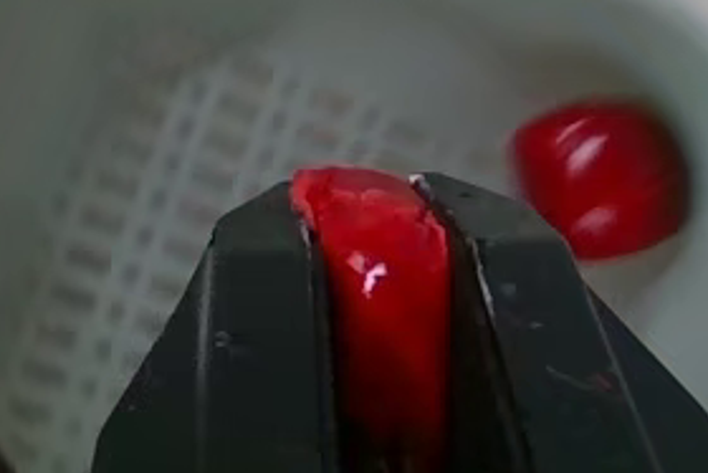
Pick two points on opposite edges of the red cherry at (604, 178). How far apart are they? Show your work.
Actual span ≈ 2.6 cm
Endpoints: (579, 101), (628, 250)
Apparent span = √((628 − 579)² + (250 − 101)²) = 157 px
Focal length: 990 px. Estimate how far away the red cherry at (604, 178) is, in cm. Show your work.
Distance = focal length × actual span / apparent span = 990 × 2.6 / 157 = 16.4 cm
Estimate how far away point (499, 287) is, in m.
0.07
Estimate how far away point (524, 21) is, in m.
0.16
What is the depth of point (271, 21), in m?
0.19
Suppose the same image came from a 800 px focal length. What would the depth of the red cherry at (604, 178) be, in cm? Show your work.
Distance = focal length × actual span / apparent span = 800 × 2.6 / 157 = 13.2 cm
